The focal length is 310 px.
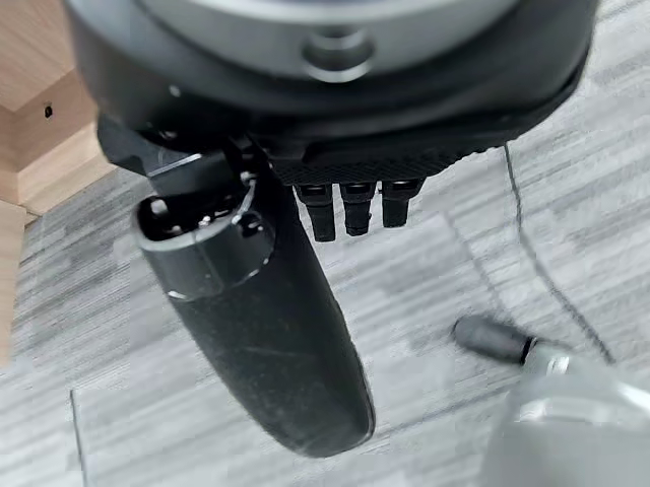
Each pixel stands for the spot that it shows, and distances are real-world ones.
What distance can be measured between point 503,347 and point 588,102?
465 millimetres

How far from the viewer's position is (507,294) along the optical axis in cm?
53.7

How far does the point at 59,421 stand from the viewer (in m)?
0.77

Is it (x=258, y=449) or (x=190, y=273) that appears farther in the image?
(x=258, y=449)

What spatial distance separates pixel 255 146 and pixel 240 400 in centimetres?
6.3

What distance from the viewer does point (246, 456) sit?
0.61 meters

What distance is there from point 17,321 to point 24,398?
0.21 meters

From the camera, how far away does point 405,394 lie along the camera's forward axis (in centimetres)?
55.5

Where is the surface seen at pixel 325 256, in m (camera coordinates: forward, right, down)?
(0.641, 0.006, 0.005)

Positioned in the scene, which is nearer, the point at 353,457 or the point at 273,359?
the point at 273,359

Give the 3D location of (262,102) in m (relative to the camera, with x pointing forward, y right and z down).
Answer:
(0.050, -0.010, -0.025)

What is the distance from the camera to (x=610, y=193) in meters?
0.52

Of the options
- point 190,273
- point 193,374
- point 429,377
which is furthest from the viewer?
point 193,374

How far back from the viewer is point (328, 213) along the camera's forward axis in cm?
14.9

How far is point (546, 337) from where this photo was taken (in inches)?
20.03

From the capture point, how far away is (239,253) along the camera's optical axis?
61 millimetres

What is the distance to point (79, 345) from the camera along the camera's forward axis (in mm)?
786

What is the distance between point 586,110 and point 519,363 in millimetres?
466

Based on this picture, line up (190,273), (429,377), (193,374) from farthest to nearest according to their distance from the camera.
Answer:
1. (193,374)
2. (429,377)
3. (190,273)

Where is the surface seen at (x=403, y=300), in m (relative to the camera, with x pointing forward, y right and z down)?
(0.584, 0.154, 0.089)

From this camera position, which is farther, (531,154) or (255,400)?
(531,154)

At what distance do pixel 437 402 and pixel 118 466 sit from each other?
2.320 feet

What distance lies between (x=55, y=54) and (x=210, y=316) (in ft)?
3.83
